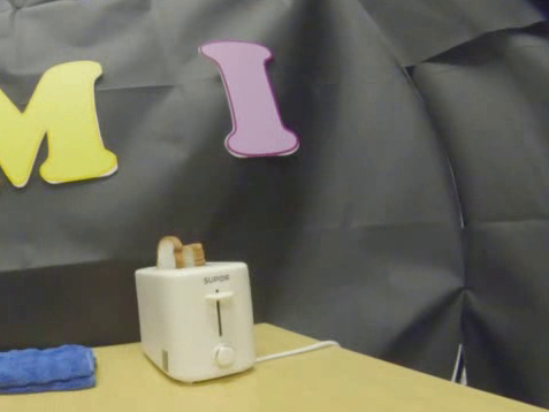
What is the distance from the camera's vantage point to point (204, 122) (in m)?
0.713

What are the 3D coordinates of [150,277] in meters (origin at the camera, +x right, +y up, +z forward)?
(-0.180, -0.119, 0.509)

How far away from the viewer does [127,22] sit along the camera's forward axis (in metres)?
0.763

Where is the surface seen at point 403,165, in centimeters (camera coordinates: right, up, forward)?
(30.4, 11.6, 82.0)

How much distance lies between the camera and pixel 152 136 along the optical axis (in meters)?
0.687

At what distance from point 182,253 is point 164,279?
9.2cm

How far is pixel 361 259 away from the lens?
0.770 metres

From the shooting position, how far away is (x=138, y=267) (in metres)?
0.631

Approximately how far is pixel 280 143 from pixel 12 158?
53.4cm

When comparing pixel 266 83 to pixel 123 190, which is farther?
pixel 266 83

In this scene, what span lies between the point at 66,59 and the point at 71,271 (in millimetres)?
540

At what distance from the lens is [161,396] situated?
1.248 ft

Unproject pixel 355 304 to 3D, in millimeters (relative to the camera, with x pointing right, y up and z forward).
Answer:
(180, -214, 753)

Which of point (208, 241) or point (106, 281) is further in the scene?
point (208, 241)

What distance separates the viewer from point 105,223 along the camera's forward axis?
622 millimetres

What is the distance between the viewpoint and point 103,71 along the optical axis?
2.292 ft

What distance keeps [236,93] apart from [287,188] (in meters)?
0.234

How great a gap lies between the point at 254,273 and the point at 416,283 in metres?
0.370

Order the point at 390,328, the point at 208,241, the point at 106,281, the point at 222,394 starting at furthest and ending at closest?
the point at 390,328
the point at 208,241
the point at 106,281
the point at 222,394

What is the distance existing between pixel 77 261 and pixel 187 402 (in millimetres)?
373

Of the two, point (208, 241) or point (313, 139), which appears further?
point (313, 139)

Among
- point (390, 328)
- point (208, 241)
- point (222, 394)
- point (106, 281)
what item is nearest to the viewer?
point (222, 394)

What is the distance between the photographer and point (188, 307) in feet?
1.423
